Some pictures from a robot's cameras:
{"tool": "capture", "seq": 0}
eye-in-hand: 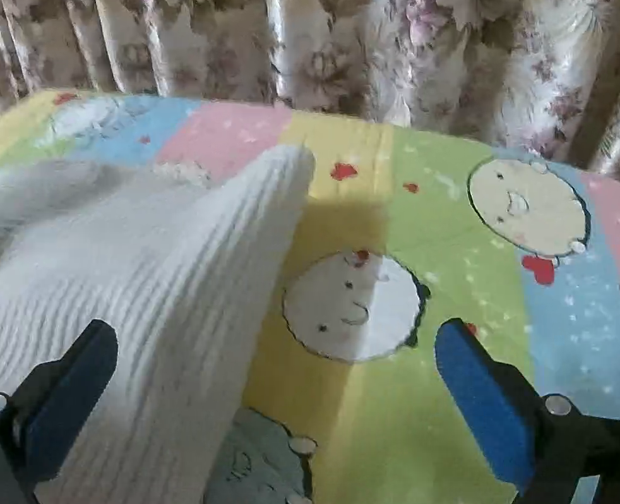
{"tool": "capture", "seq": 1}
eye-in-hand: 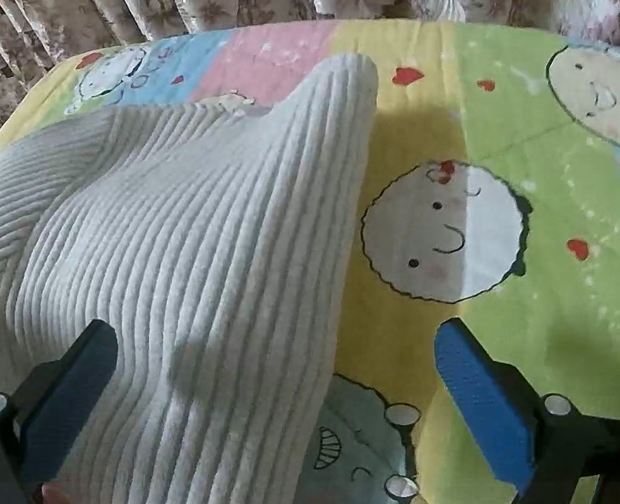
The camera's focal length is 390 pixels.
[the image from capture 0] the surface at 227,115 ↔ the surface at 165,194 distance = 19.3 centimetres
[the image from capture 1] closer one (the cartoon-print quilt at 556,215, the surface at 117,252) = the surface at 117,252
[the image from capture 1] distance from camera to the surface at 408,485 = 14.5 centimetres
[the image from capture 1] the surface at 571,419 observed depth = 6.6 centimetres
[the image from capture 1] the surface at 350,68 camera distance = 20.3 centimetres
